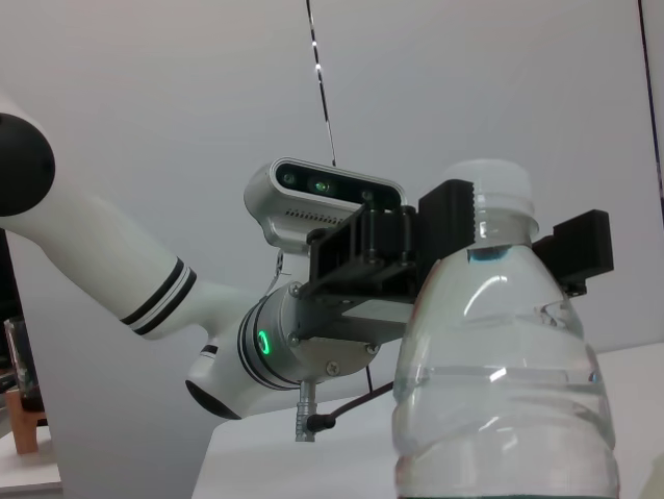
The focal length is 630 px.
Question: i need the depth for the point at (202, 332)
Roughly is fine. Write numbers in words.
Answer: seventy-eight centimetres

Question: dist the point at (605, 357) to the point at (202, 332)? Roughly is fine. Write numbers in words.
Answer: fifty-one centimetres

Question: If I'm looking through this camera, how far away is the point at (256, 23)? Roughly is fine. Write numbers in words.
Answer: seventy-six centimetres

